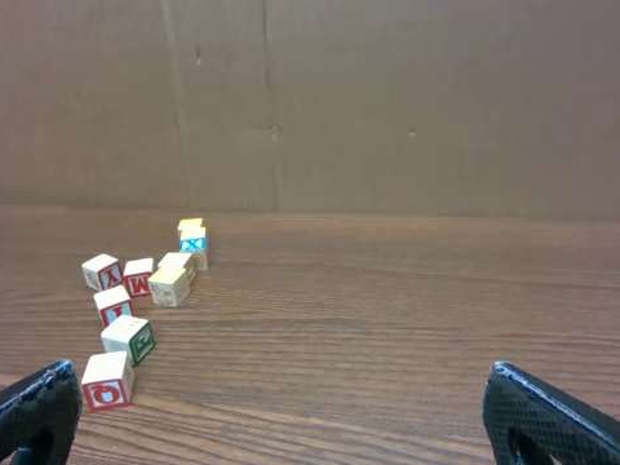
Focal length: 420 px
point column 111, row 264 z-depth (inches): 17.9
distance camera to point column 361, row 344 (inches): 14.8
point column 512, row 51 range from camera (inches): 19.7
